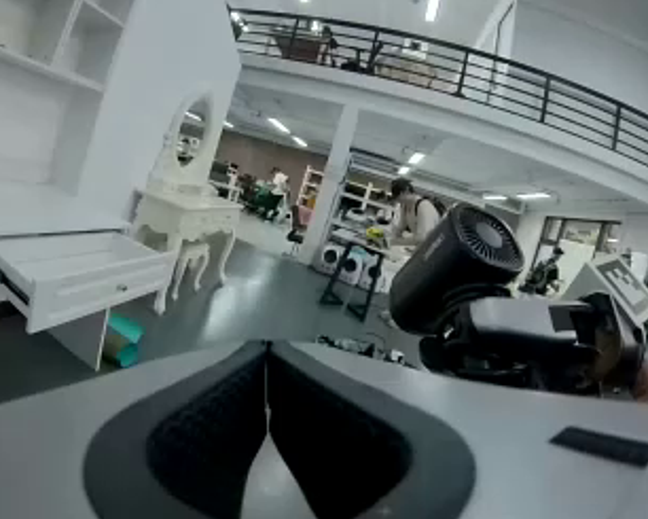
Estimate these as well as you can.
Roughly how much farther back than the spot at pixel (126,202) is the spot at pixel (458,39)? A rough figure will do.
about 3.6 metres
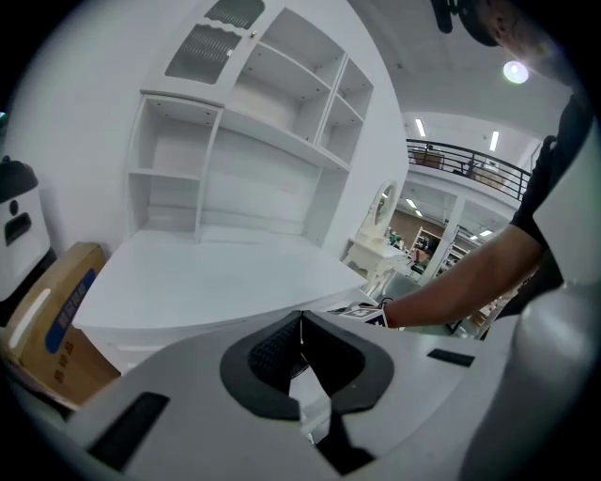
Roughly how much farther back than the spot at pixel (178,246) is the spot at pixel (300,128)? A rough figure will do.
about 0.2 metres
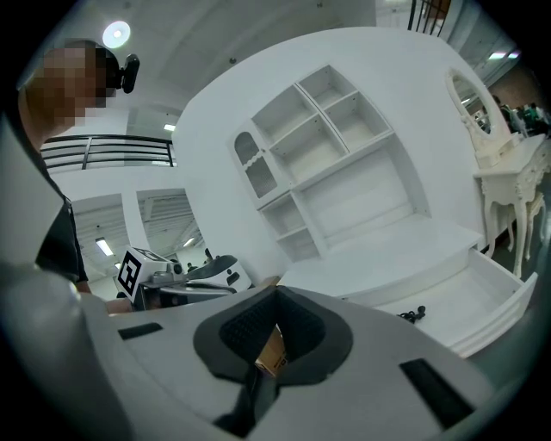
Roughly how much farther back than the spot at pixel (189,164) is the spot at pixel (169,199)? A rough figure will do.
about 0.3 metres
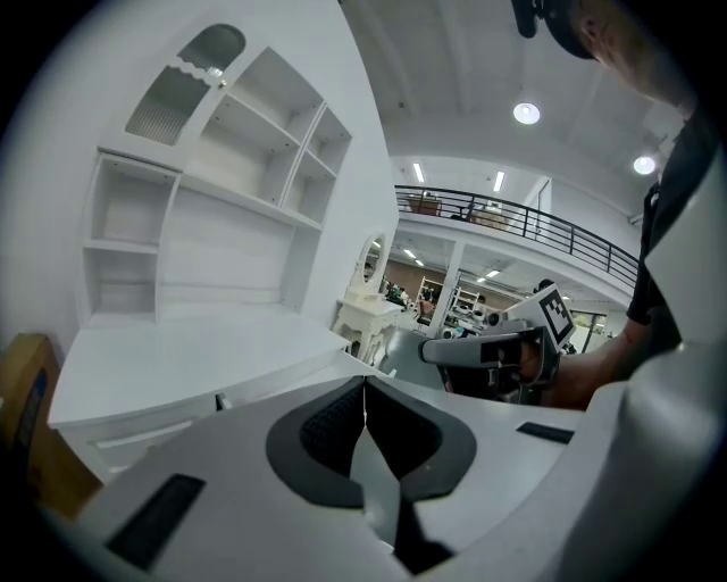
Roughly how much farther back than the spot at pixel (441,342) is the spot at pixel (284,366)? A rough figure will do.
about 0.3 metres
